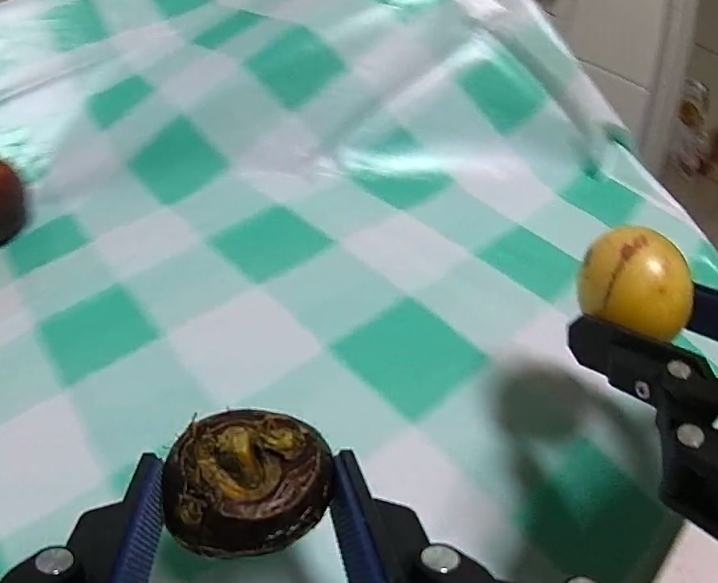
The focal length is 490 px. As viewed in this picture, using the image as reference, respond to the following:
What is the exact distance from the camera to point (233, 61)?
33.8cm

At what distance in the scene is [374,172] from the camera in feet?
1.14

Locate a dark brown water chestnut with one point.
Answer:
[246,490]

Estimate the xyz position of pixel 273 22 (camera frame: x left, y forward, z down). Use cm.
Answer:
(5.8, 35.9, -22.1)

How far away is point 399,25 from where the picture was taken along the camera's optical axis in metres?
0.34

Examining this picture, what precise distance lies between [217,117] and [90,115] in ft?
0.43

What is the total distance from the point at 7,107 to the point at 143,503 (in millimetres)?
399

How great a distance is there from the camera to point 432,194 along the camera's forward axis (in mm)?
337

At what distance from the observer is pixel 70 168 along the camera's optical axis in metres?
0.33

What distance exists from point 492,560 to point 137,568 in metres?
0.13

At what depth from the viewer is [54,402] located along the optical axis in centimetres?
19.3

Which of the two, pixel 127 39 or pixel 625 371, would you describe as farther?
pixel 127 39

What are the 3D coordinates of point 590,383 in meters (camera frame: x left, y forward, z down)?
(-0.116, 0.223, 0.041)

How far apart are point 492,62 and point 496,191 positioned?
10.6cm

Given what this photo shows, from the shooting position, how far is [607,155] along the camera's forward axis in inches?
13.96

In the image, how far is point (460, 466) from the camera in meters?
0.19

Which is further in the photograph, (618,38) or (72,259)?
(618,38)
